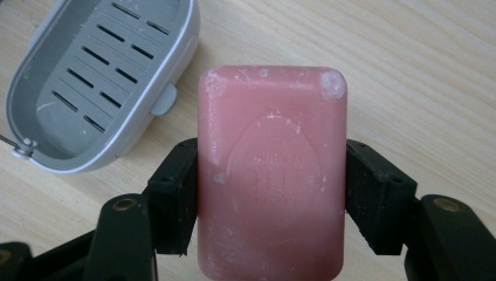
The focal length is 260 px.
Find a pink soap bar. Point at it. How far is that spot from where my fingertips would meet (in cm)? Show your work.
Where the fingertips would meet: at (267, 155), depth ≈ 11.2 cm
Pink soap bar: at (273, 110), depth ≈ 8.2 cm
Forward = object depth − fingertip depth = 8.2 − 11.2 = -3.0 cm
Right of the fingertips ≈ -0.1 cm
Down from the fingertips ≈ -1.6 cm
Straight-line distance = √(forward² + right² + down²) = √((-3.0)² + (-0.1)² + (-1.6)²) = 3.4 cm
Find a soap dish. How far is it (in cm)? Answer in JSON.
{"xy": [112, 48], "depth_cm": 14.8}
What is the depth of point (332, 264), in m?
0.085
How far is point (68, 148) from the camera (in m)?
0.144
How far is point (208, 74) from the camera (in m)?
0.084
